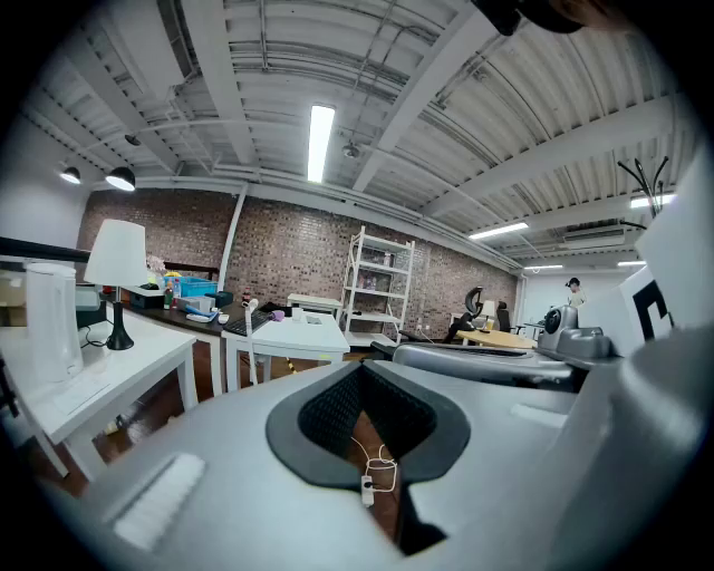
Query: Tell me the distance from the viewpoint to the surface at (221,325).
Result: The depth is 69.7 cm.
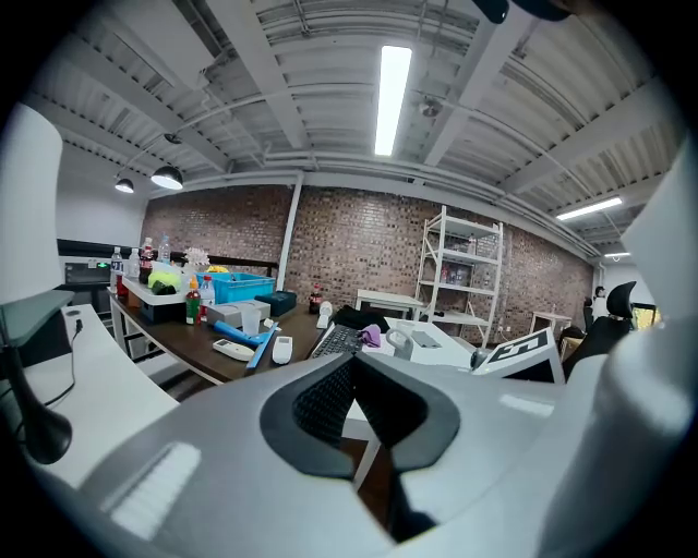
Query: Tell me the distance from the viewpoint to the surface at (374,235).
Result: The depth is 252.6 cm.
